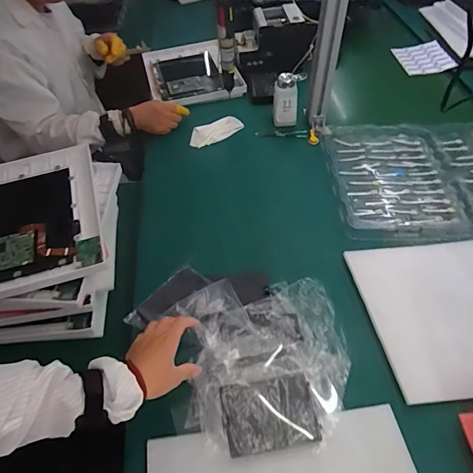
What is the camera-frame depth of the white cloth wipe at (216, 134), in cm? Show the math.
Edge pixels: (189, 143), (244, 125)
True span across the view ≈ 14.2 cm
Span in the image = sqrt((244 - 189)^2 + (143 - 125)^2) = 58 px
Focal length ≈ 410 px
Distance from the camera = focal length * true span / span in the image = 410 * 14.2 / 58 = 100.4 cm
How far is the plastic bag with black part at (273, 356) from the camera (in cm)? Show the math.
Edge pixels: (275, 285), (275, 451)
True span across the view ≈ 23.5 cm
Span in the image = 451 - 285 = 166 px
Distance from the camera = focal length * true span / span in the image = 410 * 23.5 / 166 = 58.0 cm
